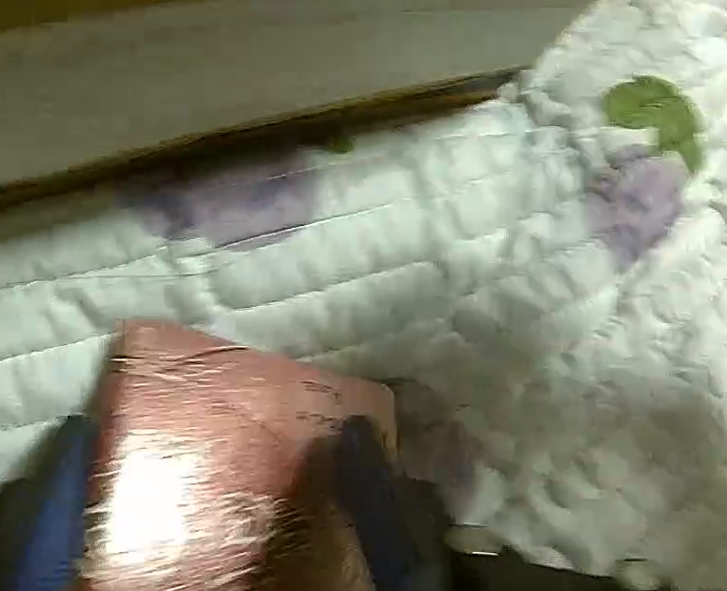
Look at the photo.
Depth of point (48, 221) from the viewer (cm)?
around 11.1 cm

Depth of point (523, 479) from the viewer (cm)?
around 13.7 cm

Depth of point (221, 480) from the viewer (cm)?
around 10.0 cm

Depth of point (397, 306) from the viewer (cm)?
around 14.1 cm

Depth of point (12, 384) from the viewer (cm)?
around 10.1 cm

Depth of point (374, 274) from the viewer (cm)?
around 13.9 cm

